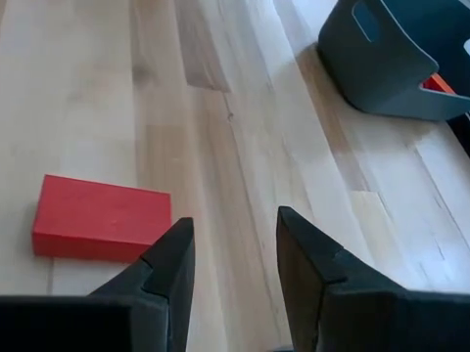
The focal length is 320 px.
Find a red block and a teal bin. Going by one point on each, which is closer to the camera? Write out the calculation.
Red block: pixel (101, 221), depth ≈ 14.1 cm
Teal bin: pixel (393, 42), depth ≈ 26.8 cm
Compare the depths: 14.1 < 26.8
Closer: red block
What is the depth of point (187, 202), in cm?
19.8
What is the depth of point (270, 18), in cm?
35.4
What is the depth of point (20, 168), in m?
0.169
